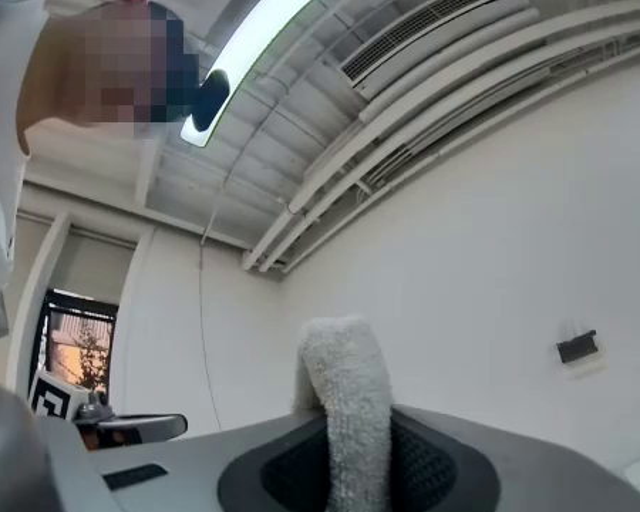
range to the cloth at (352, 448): 0.061 metres
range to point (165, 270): 2.187 metres
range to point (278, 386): 2.144 metres
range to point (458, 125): 1.513 metres
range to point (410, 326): 1.335 metres
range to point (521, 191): 1.028 metres
